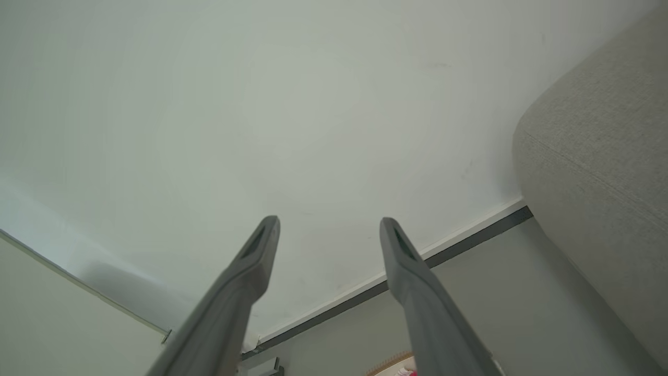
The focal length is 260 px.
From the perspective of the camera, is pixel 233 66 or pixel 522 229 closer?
pixel 233 66

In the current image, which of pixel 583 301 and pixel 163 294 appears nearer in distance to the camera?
pixel 583 301

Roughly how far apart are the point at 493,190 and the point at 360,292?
46.8 centimetres

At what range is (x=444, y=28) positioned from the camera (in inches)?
16.80

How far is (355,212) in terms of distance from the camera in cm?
64.9

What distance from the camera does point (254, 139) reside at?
0.564 m

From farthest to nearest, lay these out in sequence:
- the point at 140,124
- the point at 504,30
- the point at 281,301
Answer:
1. the point at 281,301
2. the point at 140,124
3. the point at 504,30

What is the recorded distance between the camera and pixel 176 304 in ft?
3.083

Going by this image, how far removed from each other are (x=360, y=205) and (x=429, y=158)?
0.630ft

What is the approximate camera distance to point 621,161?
0.722ft

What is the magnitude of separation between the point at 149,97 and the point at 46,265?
1.644 ft

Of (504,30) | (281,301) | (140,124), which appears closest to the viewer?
(504,30)

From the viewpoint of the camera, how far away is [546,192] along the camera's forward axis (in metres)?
0.318

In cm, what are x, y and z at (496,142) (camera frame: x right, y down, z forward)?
(33.6, -13.2, 52.6)

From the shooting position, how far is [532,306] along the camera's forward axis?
0.487 meters

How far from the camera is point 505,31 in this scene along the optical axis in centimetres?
42.0

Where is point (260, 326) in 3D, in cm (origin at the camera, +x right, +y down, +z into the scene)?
(-27.5, 45.1, 96.9)

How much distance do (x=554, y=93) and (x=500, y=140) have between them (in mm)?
201

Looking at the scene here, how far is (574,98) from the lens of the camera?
291mm

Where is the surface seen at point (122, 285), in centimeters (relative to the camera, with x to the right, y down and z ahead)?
(-76.0, 28.4, 90.5)

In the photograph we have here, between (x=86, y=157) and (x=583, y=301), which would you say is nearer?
(x=583, y=301)

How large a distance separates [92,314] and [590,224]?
3.534ft

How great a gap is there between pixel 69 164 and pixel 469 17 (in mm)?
954
